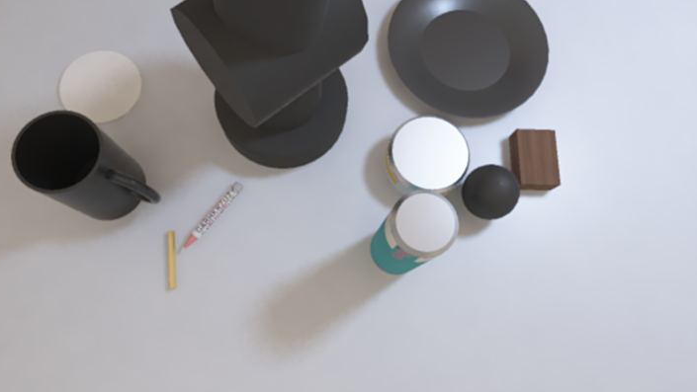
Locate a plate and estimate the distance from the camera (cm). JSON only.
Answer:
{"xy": [468, 45], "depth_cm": 54.2}

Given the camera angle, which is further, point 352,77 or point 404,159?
point 352,77

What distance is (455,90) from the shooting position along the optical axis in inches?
20.64

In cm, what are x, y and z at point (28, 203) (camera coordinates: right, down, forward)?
(-32.5, 0.8, 46.1)

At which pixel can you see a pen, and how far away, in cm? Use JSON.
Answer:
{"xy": [214, 214], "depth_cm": 46.2}

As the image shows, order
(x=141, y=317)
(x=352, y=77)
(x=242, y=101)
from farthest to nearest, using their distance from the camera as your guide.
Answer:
1. (x=352, y=77)
2. (x=141, y=317)
3. (x=242, y=101)

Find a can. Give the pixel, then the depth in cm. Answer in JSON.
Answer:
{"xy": [426, 156], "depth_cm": 46.8}

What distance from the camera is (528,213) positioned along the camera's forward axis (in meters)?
0.497

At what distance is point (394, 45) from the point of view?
1.716ft

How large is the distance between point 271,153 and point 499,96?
26.2 centimetres

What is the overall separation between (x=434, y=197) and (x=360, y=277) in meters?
0.149

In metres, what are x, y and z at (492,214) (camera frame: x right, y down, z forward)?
(0.141, 0.019, 0.453)

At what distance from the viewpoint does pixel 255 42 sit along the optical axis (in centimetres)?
31.3

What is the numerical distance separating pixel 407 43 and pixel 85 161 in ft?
1.210

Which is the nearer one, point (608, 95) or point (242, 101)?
point (242, 101)

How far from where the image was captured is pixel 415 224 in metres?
0.346

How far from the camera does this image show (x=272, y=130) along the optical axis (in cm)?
46.3

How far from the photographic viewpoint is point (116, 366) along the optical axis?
0.425 meters

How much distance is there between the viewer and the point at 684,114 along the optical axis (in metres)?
0.543

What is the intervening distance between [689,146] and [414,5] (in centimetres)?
35.1
